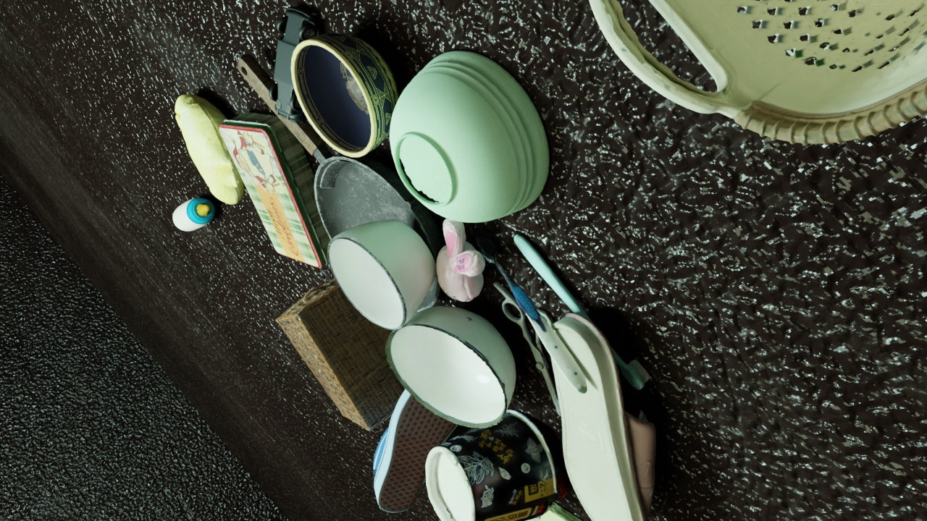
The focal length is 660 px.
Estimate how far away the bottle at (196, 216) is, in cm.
115.1
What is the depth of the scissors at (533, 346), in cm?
70.8
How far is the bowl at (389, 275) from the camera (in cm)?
69.3
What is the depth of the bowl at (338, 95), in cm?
62.0
